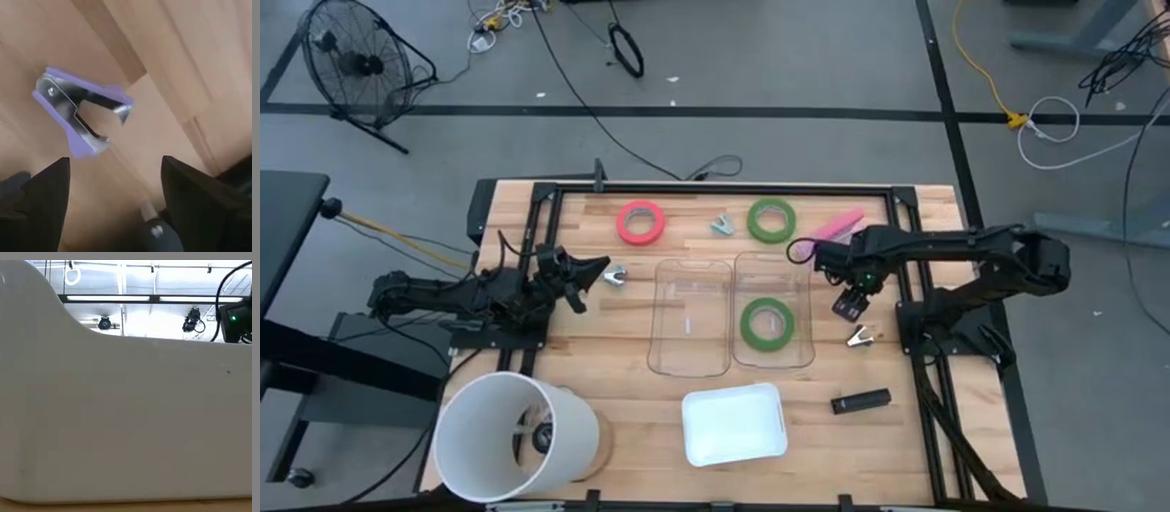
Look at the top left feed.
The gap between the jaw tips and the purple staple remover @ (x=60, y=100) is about five centimetres.
